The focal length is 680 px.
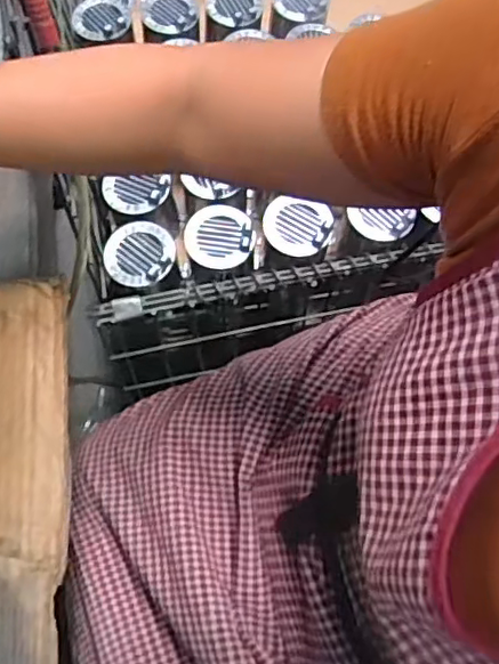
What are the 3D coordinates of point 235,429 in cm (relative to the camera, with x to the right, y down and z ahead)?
(-1.2, 8.2, 59.8)

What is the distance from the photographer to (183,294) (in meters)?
0.844

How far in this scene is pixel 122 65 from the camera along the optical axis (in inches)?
14.98

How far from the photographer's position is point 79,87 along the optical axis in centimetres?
37.8

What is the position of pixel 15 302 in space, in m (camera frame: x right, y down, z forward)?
(-0.172, -0.022, 0.503)

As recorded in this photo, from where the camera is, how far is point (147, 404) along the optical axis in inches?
26.58

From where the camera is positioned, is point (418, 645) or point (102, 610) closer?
point (418, 645)

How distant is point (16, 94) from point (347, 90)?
19.4cm

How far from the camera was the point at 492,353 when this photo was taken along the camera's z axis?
282mm

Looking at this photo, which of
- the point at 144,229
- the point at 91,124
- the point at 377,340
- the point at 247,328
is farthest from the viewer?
the point at 247,328

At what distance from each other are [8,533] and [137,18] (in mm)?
767

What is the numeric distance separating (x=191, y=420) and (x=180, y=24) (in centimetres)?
61.2

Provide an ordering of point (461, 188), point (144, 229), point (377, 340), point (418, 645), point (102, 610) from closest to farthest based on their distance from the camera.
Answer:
point (461, 188) → point (418, 645) → point (377, 340) → point (102, 610) → point (144, 229)

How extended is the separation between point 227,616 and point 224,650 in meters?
0.023

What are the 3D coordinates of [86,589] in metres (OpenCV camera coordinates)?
(-0.153, 0.239, 0.671)

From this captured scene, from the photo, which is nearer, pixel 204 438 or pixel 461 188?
pixel 461 188

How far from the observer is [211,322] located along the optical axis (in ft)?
3.023

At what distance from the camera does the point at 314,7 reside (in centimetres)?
95.4

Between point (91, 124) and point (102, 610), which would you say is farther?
point (102, 610)

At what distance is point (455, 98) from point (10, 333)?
356 mm

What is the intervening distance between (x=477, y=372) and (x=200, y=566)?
362mm

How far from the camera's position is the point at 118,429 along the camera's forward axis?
0.675 metres

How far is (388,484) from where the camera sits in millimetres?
333
